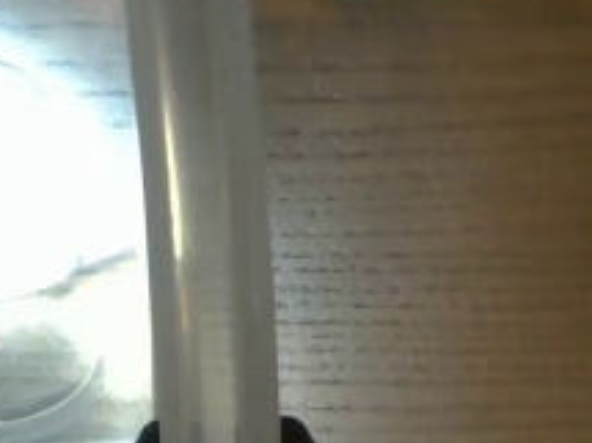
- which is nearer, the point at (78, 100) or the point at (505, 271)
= point at (78, 100)
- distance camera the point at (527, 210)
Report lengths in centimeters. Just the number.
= 16.7
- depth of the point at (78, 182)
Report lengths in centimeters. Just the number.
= 15.7
